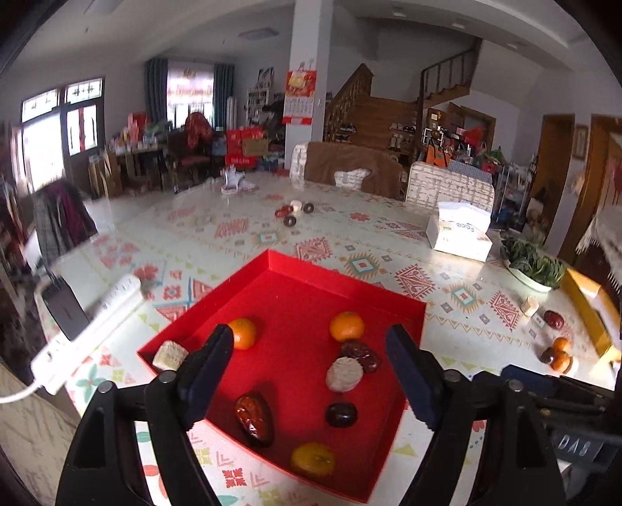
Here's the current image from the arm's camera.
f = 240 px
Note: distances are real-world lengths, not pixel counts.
[request] how far is it the point at <419, 111> to the point at <467, 216>
[reply] 3.184 m.
[request] The point at <371, 119> is how far from the camera?
[reply] 3.490 m.
[request] how far away is the point at <467, 216> from the camera in this shot
[reply] 0.429 m.
[request] I'm wondering how far the point at <219, 243> is from the point at <371, 119>.
[reply] 4.088 m.
